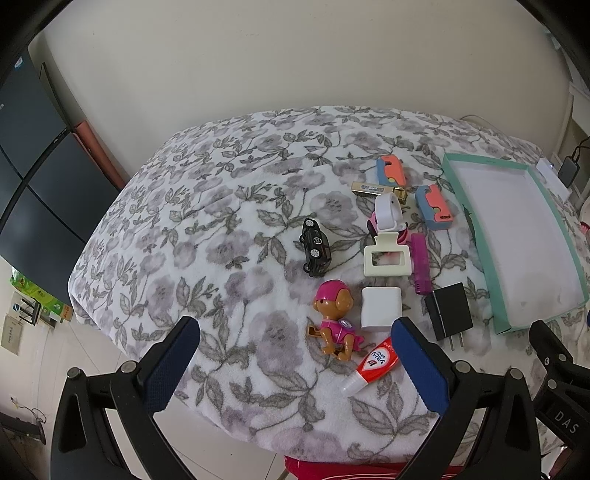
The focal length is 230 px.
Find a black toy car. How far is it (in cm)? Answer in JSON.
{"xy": [318, 257], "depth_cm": 24.8}
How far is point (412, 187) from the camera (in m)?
0.310
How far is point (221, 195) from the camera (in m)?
0.395
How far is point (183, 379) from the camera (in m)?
0.231
